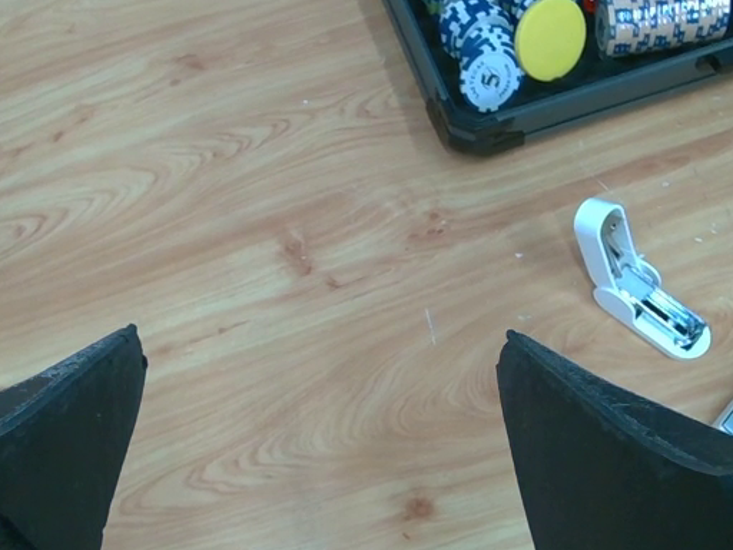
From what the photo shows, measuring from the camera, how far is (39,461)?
9.1cm

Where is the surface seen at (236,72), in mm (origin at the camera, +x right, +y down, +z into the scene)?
(-97, -150, 452)

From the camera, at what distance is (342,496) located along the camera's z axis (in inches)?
13.69

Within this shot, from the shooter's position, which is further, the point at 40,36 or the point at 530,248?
the point at 40,36

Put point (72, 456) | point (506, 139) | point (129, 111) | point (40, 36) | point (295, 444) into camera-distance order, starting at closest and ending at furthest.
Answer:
point (72, 456) → point (295, 444) → point (506, 139) → point (129, 111) → point (40, 36)

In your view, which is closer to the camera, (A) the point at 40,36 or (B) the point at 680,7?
(B) the point at 680,7

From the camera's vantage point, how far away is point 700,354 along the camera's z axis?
0.361 metres

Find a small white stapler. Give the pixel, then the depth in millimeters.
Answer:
(639, 281), 358 millimeters

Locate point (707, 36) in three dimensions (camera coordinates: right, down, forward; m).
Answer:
(0.205, -0.144, 0.383)

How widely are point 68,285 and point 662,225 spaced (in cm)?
38.4

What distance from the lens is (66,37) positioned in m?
0.476

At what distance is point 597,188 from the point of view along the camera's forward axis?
15.77 inches

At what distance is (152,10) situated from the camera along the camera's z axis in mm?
479

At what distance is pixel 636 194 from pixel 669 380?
0.384 ft

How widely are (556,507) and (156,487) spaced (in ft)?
0.982

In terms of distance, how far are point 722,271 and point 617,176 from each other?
3.25 inches

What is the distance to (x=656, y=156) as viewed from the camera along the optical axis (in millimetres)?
406

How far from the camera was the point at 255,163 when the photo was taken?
42.5cm
